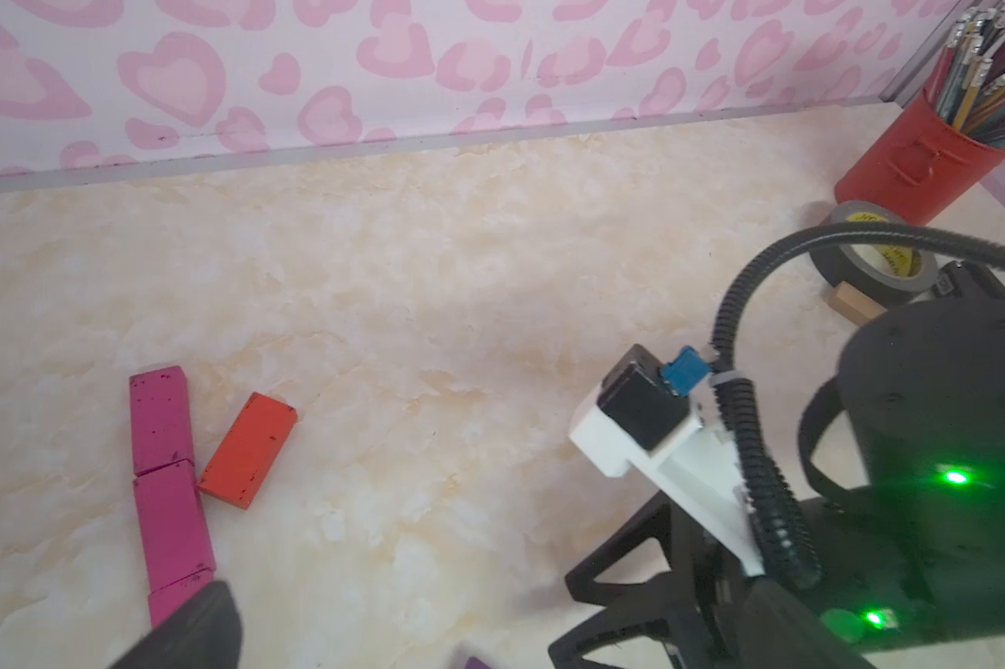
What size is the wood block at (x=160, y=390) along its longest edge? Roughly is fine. The longest measurement of the wood block at (x=160, y=390) is around 57 millimeters.
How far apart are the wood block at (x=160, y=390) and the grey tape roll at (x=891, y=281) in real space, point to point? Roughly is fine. Between the wood block at (x=160, y=390) and the grey tape roll at (x=891, y=281), the distance is 587 millimeters.
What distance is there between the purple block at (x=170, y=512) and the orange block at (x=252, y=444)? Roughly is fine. From the purple block at (x=170, y=512) to the orange block at (x=252, y=444) it is 51 millimeters.
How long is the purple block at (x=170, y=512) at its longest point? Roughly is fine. The object referred to as the purple block at (x=170, y=512) is roughly 59 millimeters long.
